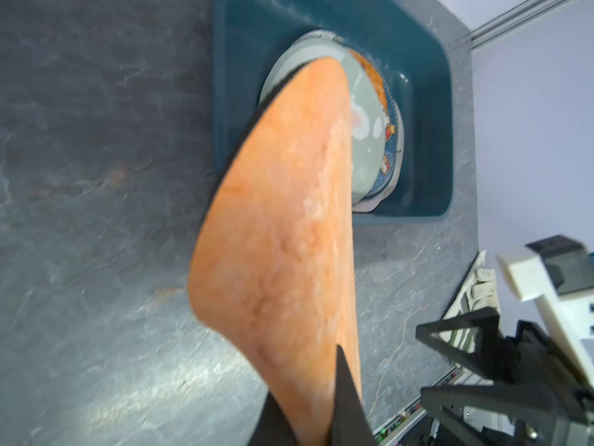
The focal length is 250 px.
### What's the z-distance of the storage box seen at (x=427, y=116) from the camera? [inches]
15.7 inches

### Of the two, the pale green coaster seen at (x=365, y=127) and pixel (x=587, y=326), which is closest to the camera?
pixel (x=587, y=326)

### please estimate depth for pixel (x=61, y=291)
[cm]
18.7 centimeters

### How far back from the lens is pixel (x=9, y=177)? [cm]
17.2 centimeters

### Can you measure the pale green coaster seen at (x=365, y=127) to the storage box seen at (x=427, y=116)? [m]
0.155 meters

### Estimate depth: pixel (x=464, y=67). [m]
0.566 meters

